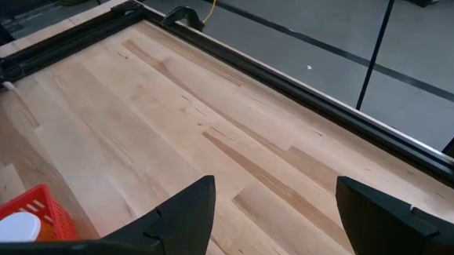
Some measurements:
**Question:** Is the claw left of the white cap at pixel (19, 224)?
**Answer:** no

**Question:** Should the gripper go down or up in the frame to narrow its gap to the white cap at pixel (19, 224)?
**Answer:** down

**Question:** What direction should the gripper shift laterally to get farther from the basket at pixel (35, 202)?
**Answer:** right

